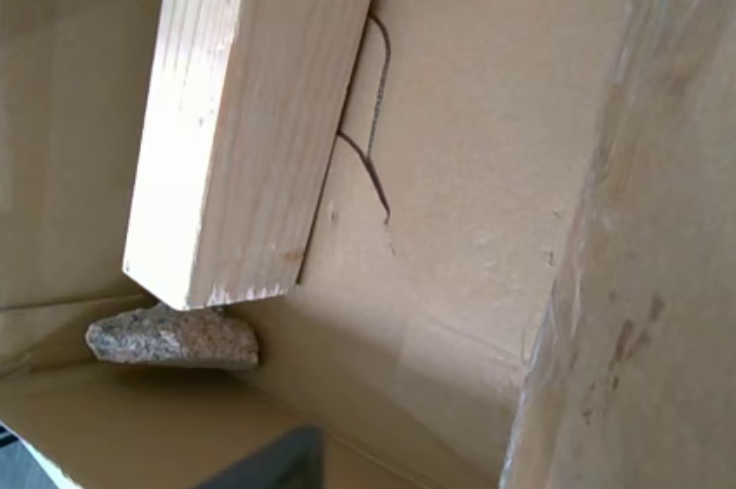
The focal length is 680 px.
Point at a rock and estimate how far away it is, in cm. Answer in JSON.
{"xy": [165, 337], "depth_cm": 27.4}
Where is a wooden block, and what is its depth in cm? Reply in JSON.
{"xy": [259, 35], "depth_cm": 21.2}
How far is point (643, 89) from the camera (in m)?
0.086
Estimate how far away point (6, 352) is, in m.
0.267
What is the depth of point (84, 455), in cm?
23.9
